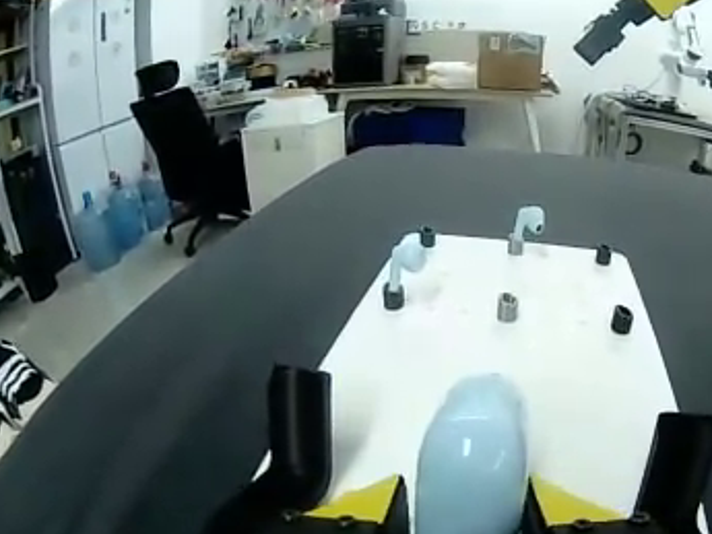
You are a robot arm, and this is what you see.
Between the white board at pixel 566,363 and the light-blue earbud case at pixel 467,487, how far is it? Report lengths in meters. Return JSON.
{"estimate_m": 0.121}

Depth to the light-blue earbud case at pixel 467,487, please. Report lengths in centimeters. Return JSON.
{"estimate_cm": 7.7}

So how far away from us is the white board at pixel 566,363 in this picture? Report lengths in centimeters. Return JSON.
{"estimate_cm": 17.4}

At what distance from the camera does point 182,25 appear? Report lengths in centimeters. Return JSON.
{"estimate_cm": 312.3}

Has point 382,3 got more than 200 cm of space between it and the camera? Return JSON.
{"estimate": true}

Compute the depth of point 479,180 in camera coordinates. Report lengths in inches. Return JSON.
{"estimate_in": 18.5}

